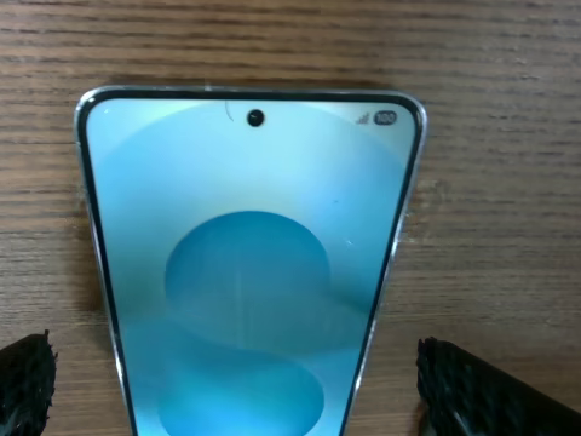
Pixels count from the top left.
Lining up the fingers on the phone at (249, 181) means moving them 0 cm right and 4 cm up.
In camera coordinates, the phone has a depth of 8 cm.
